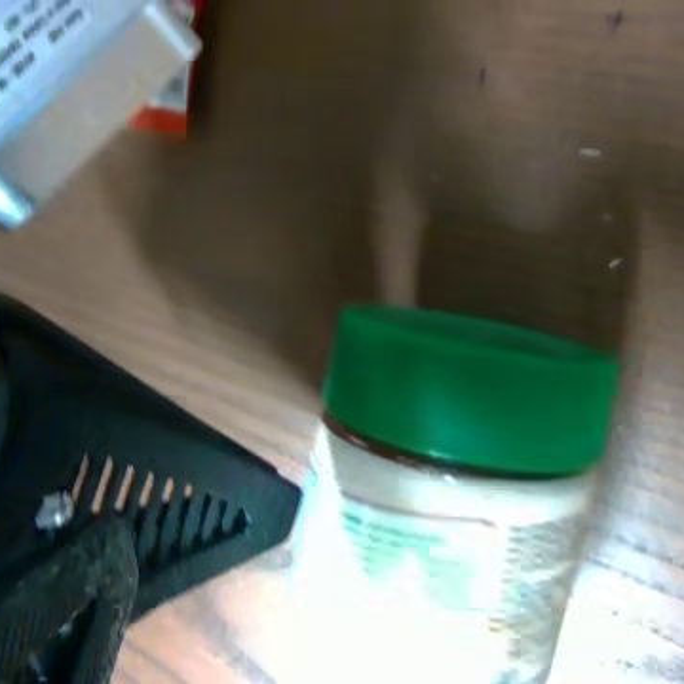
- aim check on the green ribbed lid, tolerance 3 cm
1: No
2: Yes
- 2
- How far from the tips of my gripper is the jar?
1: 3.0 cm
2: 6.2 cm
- 1
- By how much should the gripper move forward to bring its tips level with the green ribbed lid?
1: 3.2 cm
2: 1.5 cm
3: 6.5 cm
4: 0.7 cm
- 1
